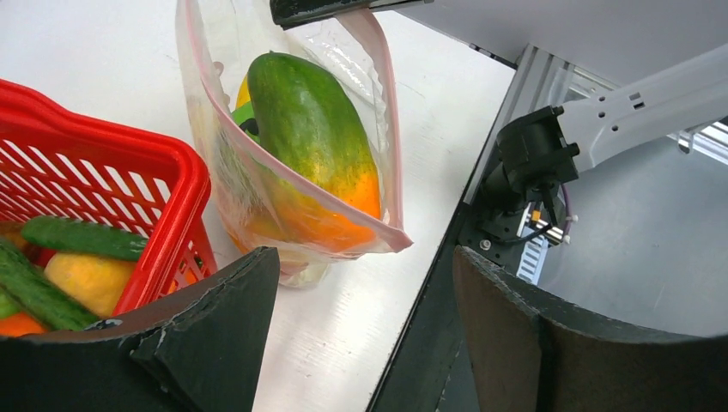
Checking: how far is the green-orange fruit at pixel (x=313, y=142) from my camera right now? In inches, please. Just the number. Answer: 7.5
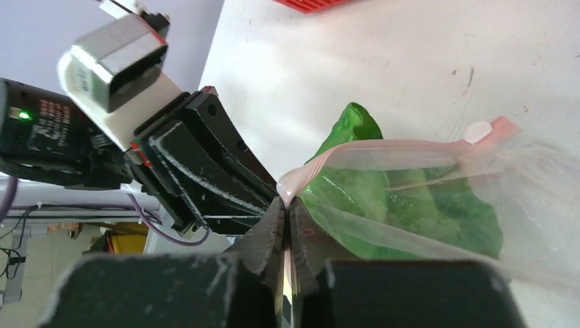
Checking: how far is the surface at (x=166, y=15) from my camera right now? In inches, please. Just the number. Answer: 25.6
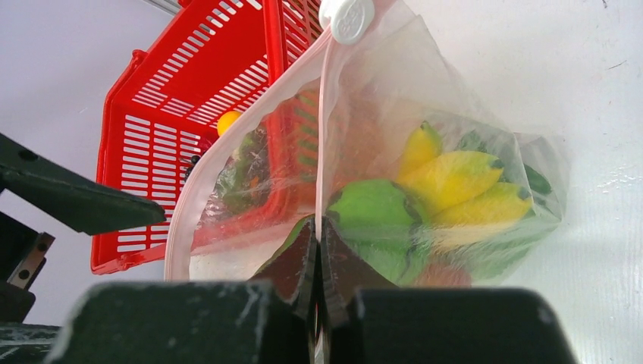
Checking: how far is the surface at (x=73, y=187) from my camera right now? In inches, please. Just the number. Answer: 7.4
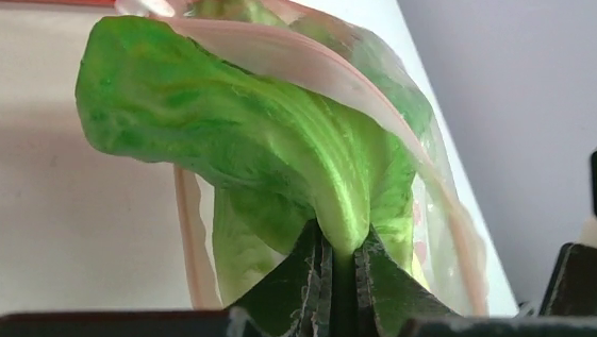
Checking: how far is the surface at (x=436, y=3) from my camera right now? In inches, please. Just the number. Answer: 29.6
